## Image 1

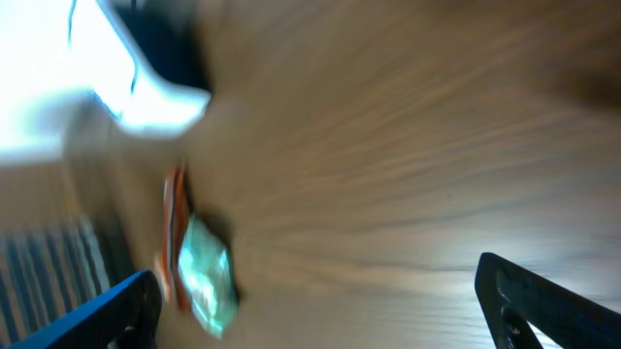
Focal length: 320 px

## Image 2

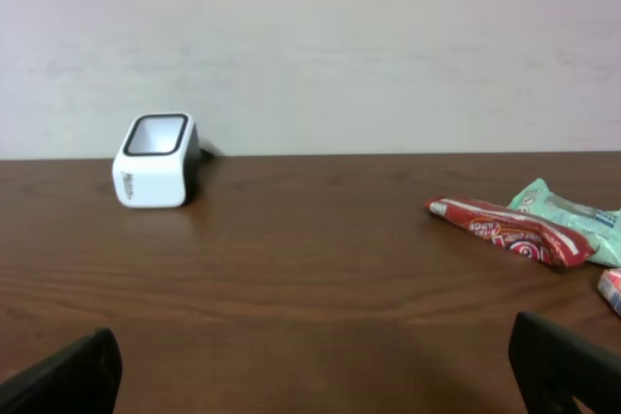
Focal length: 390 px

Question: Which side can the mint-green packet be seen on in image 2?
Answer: Right

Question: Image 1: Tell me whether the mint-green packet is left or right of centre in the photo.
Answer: Left

